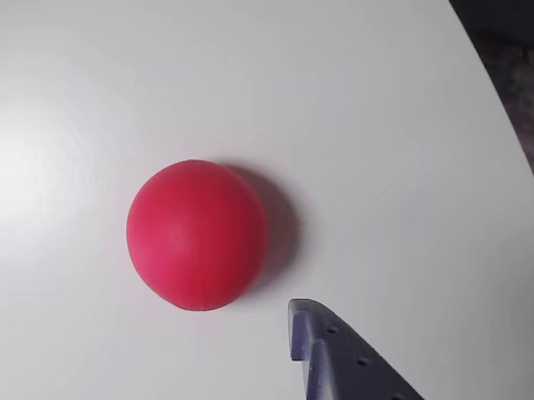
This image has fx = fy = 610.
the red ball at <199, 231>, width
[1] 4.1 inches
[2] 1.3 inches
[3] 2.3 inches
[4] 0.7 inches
[3]
